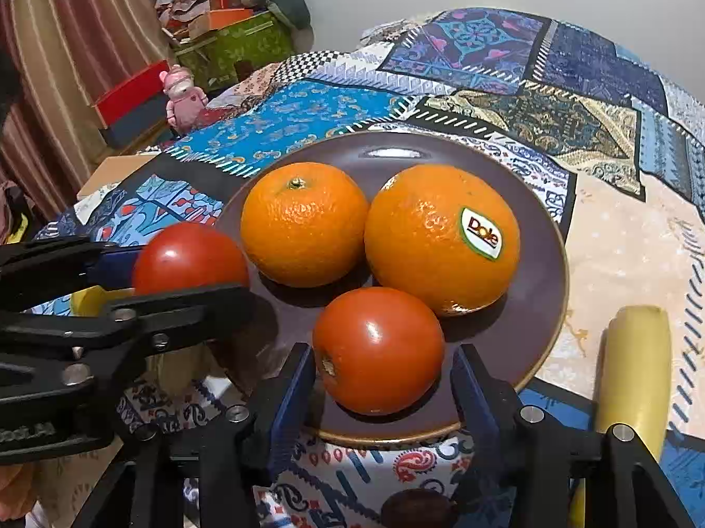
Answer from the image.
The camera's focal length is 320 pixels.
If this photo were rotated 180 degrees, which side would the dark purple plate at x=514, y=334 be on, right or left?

Left

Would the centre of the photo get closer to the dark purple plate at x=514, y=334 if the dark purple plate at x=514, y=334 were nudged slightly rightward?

No

